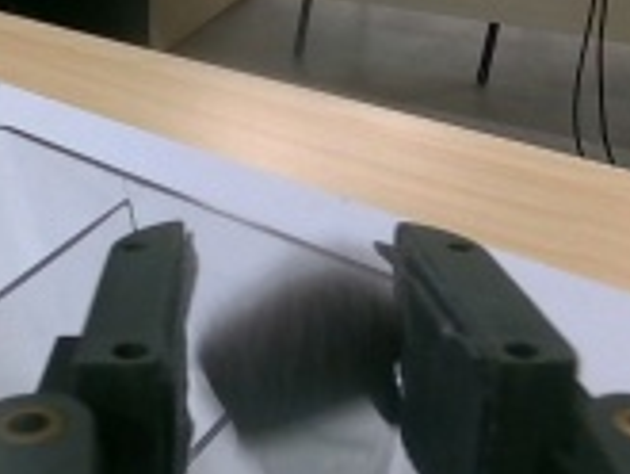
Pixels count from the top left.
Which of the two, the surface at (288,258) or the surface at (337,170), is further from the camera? The farther one is the surface at (337,170).
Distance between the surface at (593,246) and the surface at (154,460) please 28.2 cm or so.
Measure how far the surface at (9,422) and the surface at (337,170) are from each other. Straight line: 31.2 cm.
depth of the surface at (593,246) It's 33.1 cm away.
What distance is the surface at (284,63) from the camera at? The depth is 192.8 cm.
